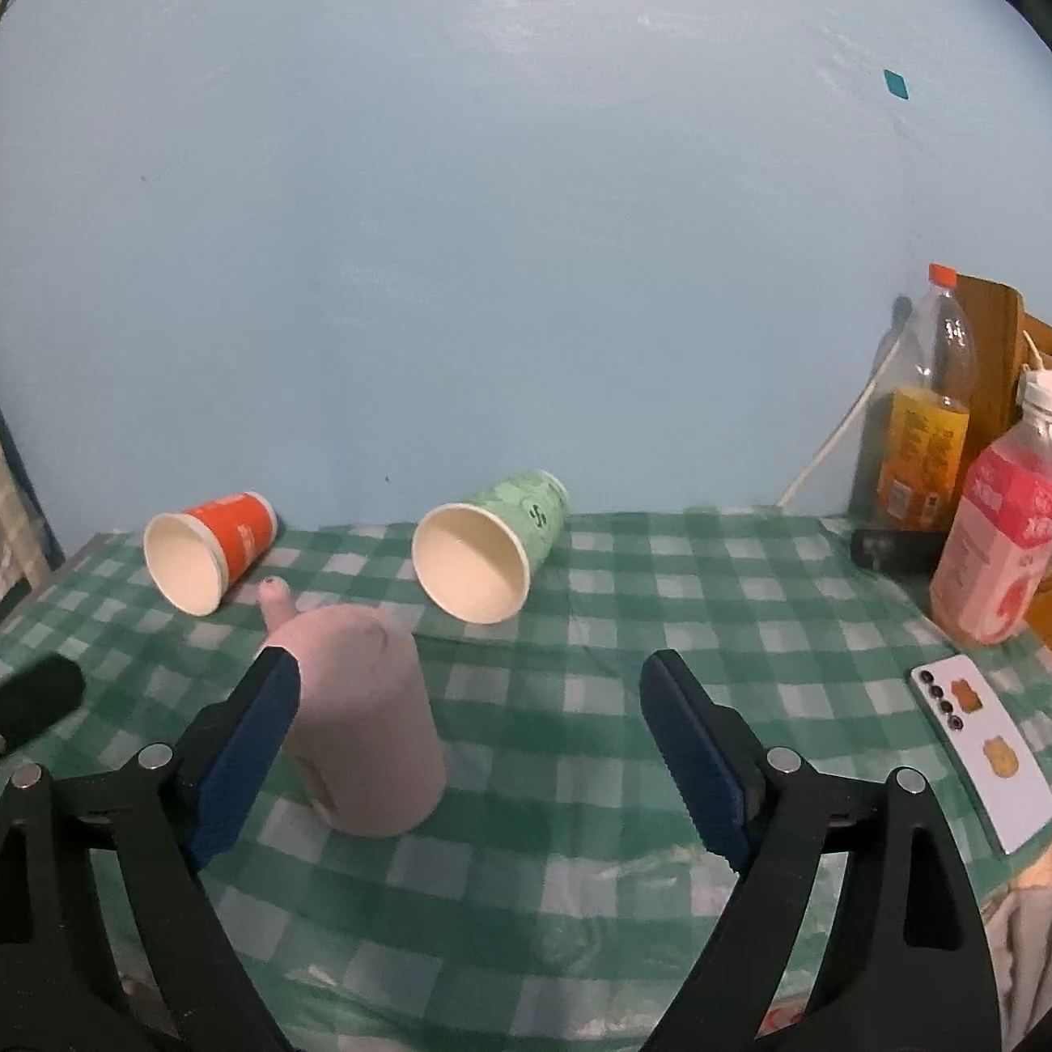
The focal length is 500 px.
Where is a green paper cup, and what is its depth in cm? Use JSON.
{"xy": [477, 549], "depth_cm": 36.1}
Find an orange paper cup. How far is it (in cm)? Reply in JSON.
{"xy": [221, 542], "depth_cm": 35.2}
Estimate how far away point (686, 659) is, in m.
0.286
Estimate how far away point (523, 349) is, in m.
0.383
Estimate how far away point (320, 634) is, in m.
0.190
